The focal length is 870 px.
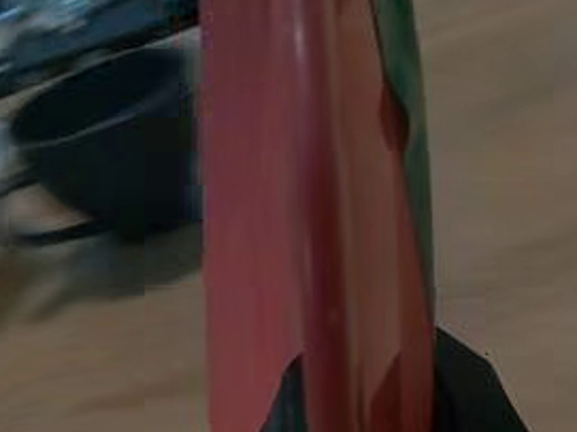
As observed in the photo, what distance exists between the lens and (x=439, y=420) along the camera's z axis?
0.08 m

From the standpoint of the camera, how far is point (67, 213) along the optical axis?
1.183 ft

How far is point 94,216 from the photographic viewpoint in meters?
0.35

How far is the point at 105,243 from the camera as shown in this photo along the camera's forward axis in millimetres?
375

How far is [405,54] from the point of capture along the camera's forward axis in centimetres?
9.7

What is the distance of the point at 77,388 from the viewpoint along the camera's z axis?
0.29 m
